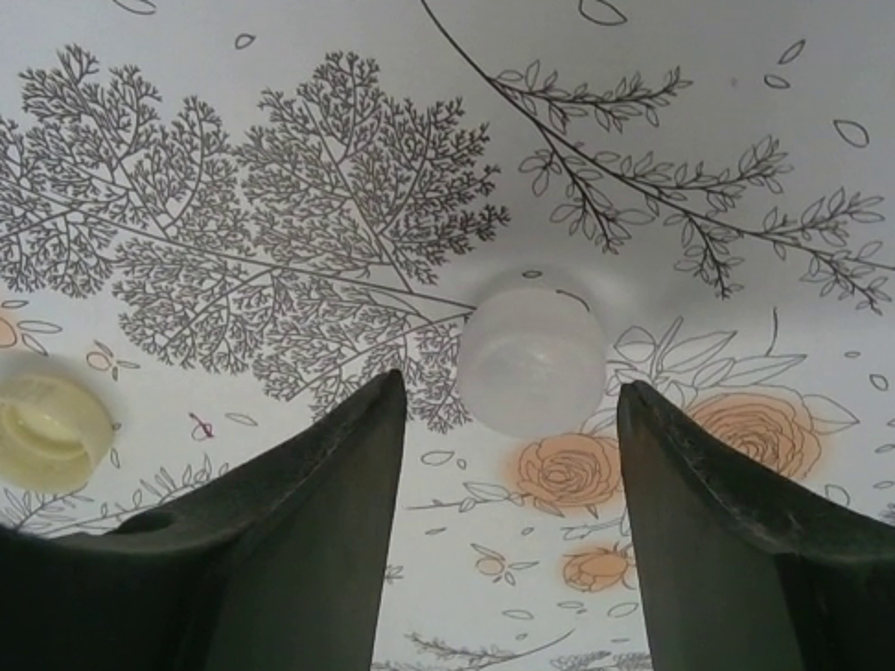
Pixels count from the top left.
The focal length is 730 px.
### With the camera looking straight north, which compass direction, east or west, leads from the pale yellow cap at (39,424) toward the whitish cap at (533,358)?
east

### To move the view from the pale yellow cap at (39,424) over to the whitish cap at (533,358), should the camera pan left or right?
right

